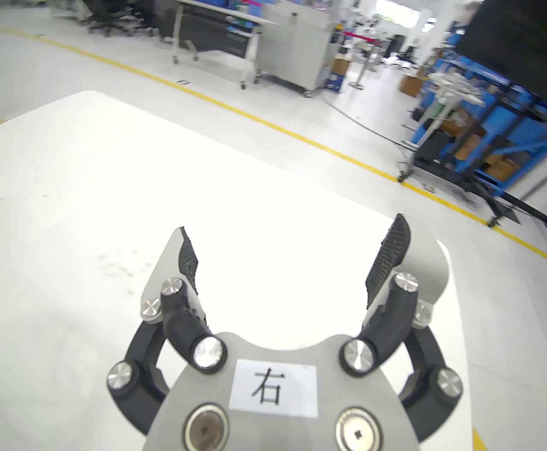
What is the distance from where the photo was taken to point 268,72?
3.006m

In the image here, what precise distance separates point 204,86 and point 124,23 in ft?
9.930

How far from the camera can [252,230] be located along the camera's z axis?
353mm

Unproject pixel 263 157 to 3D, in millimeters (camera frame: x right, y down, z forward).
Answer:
(-111, -549, 1844)

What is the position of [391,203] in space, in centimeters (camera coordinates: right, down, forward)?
(95.1, -11.9, 168.7)

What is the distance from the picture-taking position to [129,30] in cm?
359.9

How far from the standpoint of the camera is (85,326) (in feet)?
0.730

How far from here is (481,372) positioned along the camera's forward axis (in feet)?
3.043

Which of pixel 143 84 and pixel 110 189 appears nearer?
pixel 110 189

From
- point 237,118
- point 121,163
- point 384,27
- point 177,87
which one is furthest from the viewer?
point 384,27

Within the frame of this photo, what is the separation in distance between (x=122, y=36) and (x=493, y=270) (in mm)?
6391

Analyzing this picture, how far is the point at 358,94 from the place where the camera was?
352.1cm

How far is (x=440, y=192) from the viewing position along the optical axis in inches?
74.89

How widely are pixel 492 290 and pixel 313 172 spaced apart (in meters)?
1.511

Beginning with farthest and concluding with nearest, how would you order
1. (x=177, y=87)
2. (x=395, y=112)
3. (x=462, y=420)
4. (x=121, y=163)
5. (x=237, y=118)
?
1. (x=395, y=112)
2. (x=177, y=87)
3. (x=237, y=118)
4. (x=121, y=163)
5. (x=462, y=420)

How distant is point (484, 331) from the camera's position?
107.7cm

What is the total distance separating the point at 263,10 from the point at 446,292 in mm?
3626

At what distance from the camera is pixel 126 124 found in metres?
0.476

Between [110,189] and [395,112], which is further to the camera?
[395,112]

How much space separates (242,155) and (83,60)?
158.66 inches

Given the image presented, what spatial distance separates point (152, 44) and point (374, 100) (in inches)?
163.55

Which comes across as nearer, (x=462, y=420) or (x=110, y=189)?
(x=462, y=420)

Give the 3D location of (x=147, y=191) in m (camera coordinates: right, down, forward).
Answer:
(-0.235, -0.048, 0.362)
